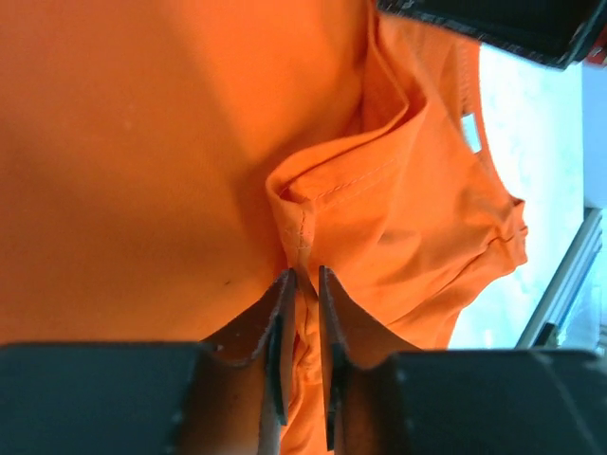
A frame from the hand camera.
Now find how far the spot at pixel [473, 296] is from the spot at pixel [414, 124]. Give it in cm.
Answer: about 14.8 cm
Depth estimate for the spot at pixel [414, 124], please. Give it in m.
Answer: about 0.167 m
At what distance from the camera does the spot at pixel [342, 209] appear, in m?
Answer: about 0.163 m
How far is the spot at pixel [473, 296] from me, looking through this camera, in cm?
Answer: about 25.8 cm
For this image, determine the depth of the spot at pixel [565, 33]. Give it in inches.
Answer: about 5.1 in
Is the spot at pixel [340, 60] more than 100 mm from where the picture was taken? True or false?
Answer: true
